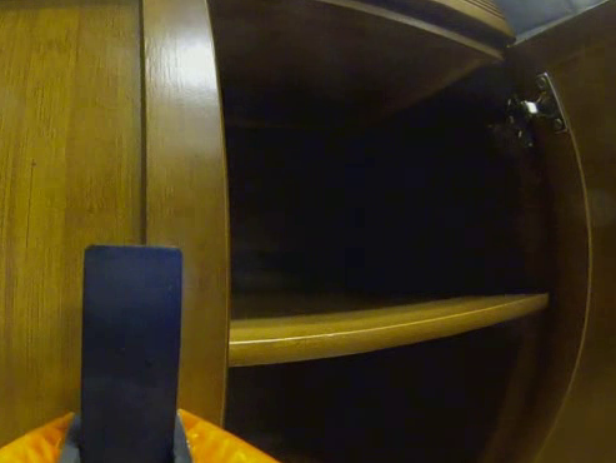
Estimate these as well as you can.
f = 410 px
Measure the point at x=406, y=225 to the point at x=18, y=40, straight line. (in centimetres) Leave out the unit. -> 42.2
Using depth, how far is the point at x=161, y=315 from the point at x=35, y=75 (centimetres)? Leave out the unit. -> 12.0
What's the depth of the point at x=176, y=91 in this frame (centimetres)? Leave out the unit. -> 14.5
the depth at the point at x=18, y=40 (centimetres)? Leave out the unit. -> 11.8
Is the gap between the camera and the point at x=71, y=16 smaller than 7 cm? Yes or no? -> No
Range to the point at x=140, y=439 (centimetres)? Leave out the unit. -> 9.4
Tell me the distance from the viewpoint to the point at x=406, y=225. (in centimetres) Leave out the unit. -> 46.0
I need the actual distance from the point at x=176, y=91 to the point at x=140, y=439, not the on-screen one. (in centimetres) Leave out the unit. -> 14.2
